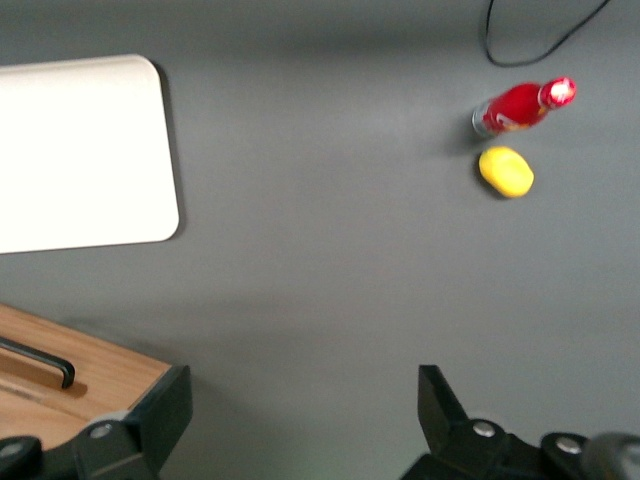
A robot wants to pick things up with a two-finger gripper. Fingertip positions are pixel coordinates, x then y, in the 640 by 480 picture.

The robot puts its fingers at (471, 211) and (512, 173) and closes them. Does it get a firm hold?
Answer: No

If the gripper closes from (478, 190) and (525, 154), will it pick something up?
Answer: Yes

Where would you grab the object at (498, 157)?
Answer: [[480, 191], [522, 152]]

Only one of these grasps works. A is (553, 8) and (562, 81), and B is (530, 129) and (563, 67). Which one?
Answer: B

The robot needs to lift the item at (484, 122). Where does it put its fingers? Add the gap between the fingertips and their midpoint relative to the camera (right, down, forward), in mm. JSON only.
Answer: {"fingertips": [[532, 78], [545, 123]], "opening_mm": 49, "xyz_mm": [226, -147, 401]}

